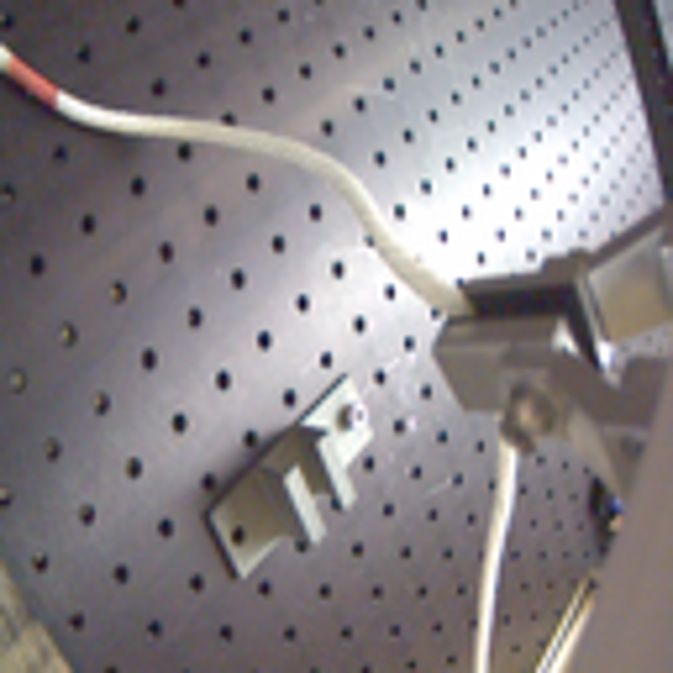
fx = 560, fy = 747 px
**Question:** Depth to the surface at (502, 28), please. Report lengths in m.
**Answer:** Approx. 0.362 meters.

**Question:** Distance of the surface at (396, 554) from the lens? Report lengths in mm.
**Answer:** Approx. 301 millimeters.

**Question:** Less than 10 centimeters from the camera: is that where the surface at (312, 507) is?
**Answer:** No.

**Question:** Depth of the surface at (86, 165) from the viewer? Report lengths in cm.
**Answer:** Approx. 20.5 centimeters.

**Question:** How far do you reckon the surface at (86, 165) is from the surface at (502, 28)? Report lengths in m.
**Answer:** Approx. 0.293 meters.

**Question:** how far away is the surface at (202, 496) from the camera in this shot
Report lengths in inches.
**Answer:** Approx. 9.2 inches.

